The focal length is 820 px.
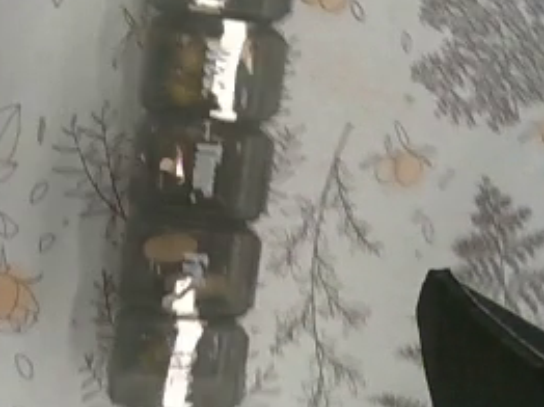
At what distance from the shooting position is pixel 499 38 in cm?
27.2

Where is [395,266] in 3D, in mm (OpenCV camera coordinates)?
(40, 21, 275)

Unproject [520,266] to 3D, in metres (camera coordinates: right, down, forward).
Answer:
(0.084, 0.022, 0.287)

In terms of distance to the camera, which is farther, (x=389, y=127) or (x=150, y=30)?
(x=389, y=127)

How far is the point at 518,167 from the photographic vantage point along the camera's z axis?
281 mm

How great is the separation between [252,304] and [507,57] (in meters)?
0.119

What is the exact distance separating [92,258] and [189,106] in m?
0.059

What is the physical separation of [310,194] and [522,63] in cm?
8.3

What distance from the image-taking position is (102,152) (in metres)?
0.244

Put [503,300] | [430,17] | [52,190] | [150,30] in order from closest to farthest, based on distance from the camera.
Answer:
[150,30]
[52,190]
[430,17]
[503,300]

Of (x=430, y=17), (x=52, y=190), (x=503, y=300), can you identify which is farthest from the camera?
(x=503, y=300)

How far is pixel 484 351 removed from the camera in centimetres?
11.7

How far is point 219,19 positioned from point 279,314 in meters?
0.098

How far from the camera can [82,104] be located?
240 millimetres

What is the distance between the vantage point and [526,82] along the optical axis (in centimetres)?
27.7

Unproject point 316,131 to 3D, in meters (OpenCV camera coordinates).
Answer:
(0.014, -0.023, 0.261)

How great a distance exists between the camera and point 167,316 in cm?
23.3

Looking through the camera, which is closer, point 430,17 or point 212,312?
point 212,312

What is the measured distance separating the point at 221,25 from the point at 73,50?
4.7 cm

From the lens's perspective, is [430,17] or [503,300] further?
[503,300]

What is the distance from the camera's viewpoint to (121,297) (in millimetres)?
230

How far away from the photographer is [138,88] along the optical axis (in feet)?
0.799

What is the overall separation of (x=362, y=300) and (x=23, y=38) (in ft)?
0.446
